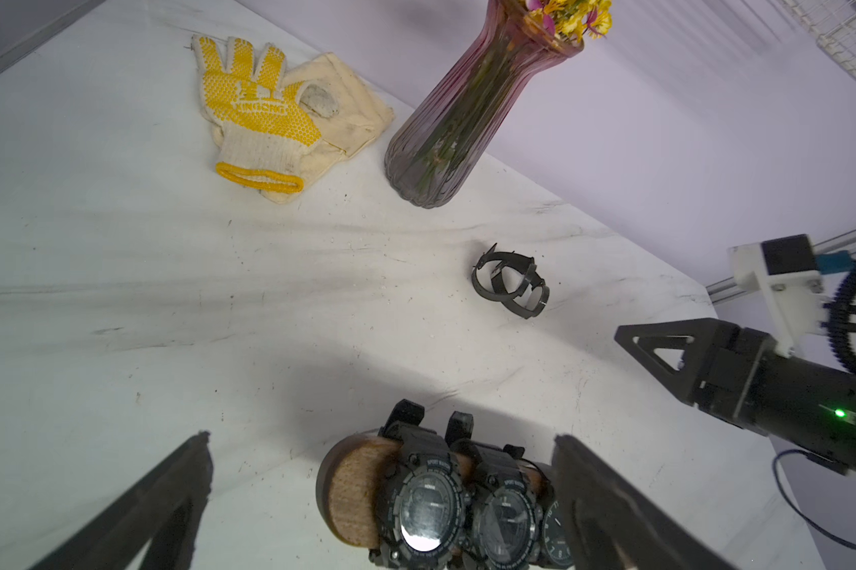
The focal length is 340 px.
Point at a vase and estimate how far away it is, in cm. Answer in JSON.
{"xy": [439, 143], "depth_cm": 37.2}
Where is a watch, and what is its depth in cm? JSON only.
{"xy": [422, 497], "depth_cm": 18.2}
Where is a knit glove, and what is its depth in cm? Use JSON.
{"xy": [270, 132], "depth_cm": 34.1}
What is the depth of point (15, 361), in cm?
20.6
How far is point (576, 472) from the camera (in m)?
0.09
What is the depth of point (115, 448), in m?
0.21
